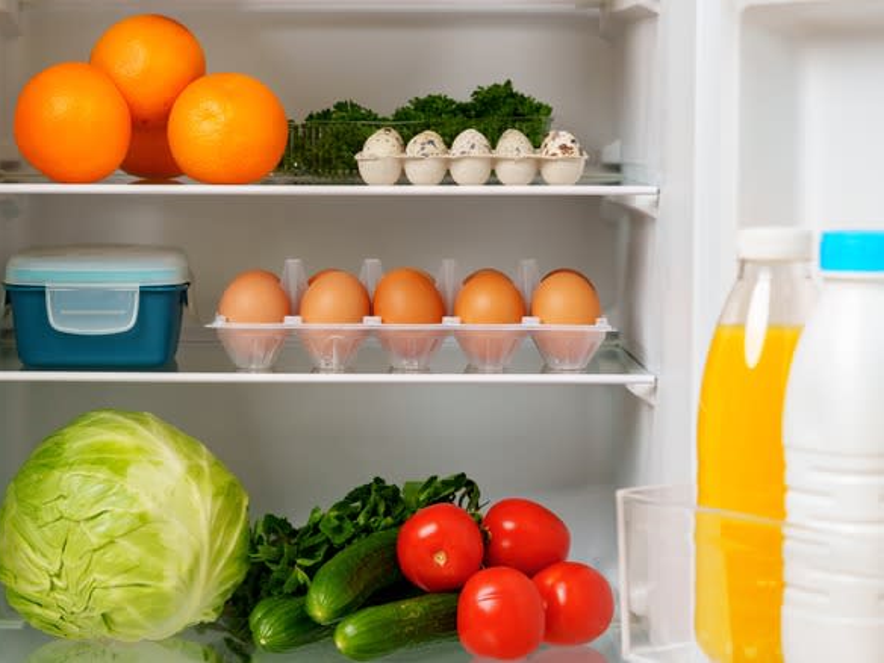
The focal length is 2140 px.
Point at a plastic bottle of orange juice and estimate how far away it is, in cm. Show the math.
Location: (747, 448)
Endpoints: (728, 660), (768, 227)
Span in pixels = √((768 − 728)² + (660 − 227)²) = 435 px
Physical span ≈ 20.7 cm
Depth = focal length × physical span / span in pixels = 2140 × 20.7 / 435 = 101.8 cm
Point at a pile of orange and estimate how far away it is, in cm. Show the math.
Location: (149, 111)
Endpoints: (15, 105), (285, 120)
Span in pixels = √((285 − 15)² + (120 − 105)²) = 270 px
Physical span ≈ 17.0 cm
Depth = focal length × physical span / span in pixels = 2140 × 17.0 / 270 = 134.7 cm
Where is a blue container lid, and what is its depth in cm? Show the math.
Location: (99, 265)
Endpoints: (6, 267), (186, 265)
Span in pixels = √((186 − 6)² + (267 − 265)²) = 180 px
Physical span ≈ 11.7 cm
Depth = focal length × physical span / span in pixels = 2140 × 11.7 / 180 = 139.1 cm
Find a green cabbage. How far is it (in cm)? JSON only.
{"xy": [121, 532], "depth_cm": 133.8}
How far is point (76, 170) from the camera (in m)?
1.346
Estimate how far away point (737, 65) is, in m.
1.224
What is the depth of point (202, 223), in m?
1.535
